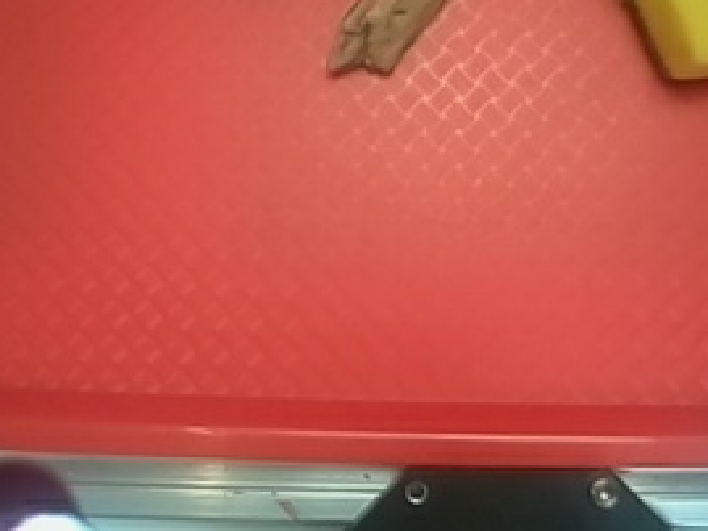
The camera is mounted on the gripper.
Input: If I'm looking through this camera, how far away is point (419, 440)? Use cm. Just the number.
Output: 27.8
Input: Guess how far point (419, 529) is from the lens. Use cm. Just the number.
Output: 27.5
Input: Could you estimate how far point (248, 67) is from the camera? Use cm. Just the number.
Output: 30.0
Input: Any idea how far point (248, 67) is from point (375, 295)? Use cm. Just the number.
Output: 9.0
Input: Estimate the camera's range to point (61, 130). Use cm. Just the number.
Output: 30.4
